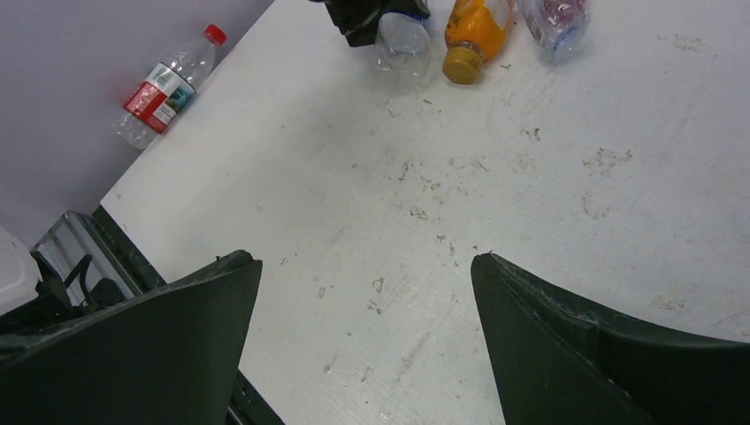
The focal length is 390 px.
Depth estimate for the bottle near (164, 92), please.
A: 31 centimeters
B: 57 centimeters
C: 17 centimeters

B

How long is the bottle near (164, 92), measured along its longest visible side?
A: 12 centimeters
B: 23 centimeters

B

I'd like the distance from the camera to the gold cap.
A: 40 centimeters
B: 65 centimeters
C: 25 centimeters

A

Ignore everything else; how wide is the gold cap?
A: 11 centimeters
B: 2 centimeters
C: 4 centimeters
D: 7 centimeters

C

